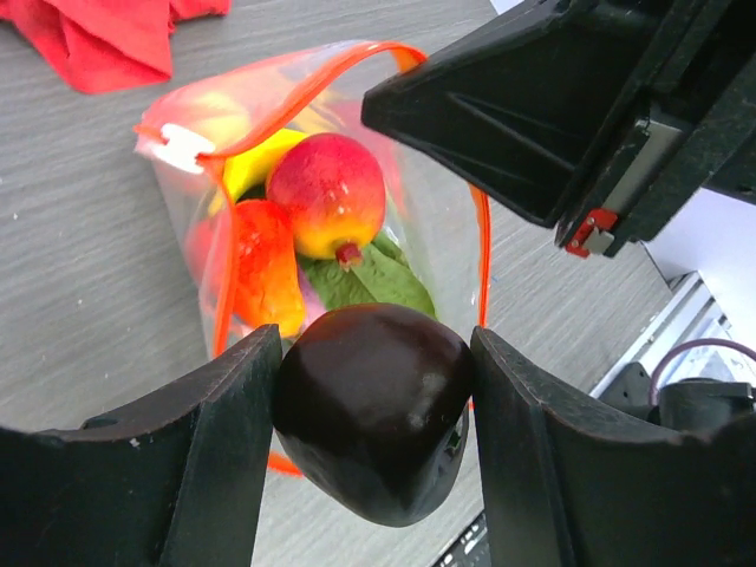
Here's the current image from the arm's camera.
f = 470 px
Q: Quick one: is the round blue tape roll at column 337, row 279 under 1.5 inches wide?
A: Not in frame.
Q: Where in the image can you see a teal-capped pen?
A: Not in the image.
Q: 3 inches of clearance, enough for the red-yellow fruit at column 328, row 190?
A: Yes.
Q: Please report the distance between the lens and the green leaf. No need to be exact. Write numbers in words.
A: Eleven inches.
